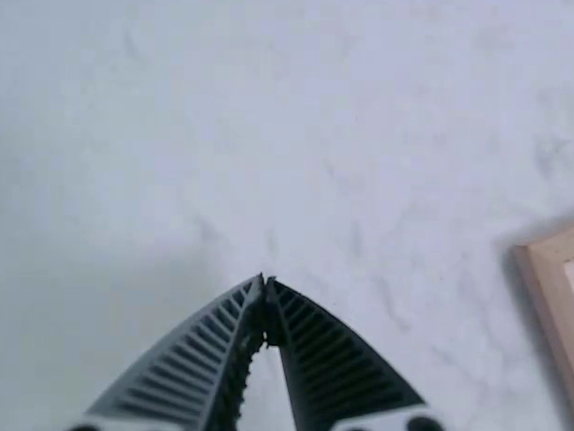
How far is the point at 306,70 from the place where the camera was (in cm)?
14.6

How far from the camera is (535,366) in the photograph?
0.146m

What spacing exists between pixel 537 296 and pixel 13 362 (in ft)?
0.598

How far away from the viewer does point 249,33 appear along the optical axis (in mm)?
146

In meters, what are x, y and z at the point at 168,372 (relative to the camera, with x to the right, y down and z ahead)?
(-0.025, 0.033, 0.089)

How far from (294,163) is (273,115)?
1.8 cm

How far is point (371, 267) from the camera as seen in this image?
0.146 m

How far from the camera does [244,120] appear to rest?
14.6cm

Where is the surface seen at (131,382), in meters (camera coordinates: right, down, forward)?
(-0.031, 0.034, 0.086)

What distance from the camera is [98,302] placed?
0.483ft

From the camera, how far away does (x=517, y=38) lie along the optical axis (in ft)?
0.475

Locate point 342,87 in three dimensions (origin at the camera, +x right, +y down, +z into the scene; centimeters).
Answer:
(1.9, -4.4, 14.6)

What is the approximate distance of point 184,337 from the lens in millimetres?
100

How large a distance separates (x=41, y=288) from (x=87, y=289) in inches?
0.63

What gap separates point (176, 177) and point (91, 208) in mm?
31

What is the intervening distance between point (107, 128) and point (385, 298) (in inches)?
4.43

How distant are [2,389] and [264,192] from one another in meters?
0.114

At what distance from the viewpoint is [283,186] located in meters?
0.146
